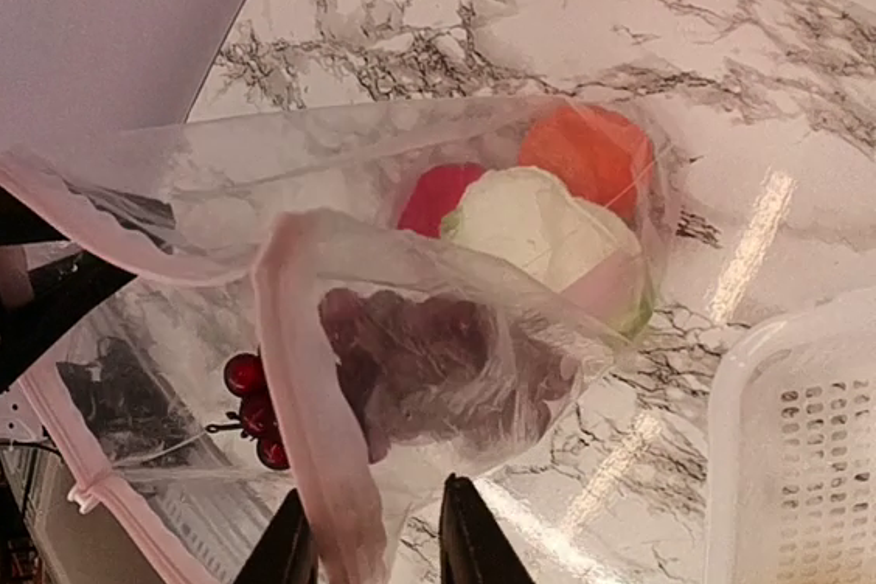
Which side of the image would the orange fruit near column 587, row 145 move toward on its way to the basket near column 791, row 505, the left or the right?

right

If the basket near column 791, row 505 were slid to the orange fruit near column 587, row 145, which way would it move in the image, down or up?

up

